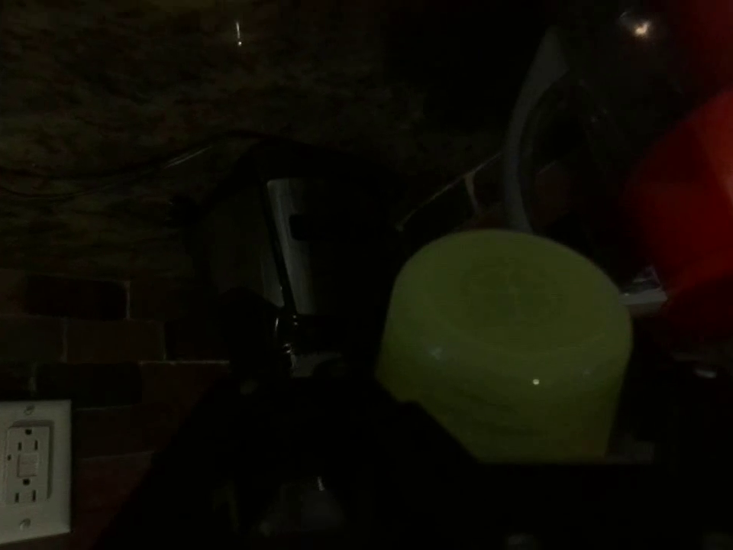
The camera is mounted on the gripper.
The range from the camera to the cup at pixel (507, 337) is twelve centimetres.
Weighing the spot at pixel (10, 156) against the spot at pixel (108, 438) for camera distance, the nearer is the spot at pixel (10, 156).
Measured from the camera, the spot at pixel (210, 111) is forty-three centimetres away.
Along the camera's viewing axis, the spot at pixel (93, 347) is fifty-nine centimetres out.
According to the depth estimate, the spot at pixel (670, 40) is twenty-eight centimetres from the camera.
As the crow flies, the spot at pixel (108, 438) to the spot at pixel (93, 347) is ten centimetres.
